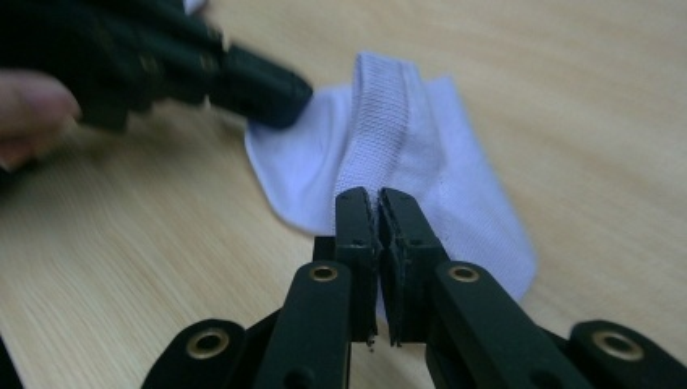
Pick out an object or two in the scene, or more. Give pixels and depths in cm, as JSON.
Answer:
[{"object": "ribbed cuff", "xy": [381, 122], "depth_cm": 10.9}]

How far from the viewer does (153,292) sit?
13.5cm

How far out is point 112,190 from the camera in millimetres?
162

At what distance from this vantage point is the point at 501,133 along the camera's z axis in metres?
0.155

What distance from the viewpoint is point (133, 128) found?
18.1 centimetres

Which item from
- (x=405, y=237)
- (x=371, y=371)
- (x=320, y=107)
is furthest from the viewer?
(x=320, y=107)

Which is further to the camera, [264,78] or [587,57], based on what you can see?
[587,57]

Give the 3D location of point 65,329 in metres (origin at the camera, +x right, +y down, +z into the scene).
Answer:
(-0.104, 0.051, 0.130)

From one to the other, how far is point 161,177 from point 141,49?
62 millimetres

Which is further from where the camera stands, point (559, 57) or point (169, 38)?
point (559, 57)

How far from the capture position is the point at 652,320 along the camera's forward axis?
0.369ft

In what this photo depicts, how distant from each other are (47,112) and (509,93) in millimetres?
189

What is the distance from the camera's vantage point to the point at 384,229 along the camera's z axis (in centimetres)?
9.0

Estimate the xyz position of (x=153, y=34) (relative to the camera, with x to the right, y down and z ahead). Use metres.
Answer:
(-0.068, -0.057, 0.125)

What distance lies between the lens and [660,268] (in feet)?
0.394

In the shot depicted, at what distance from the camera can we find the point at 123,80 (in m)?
0.119

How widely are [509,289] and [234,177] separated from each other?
0.387 feet

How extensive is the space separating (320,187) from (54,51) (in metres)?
0.098
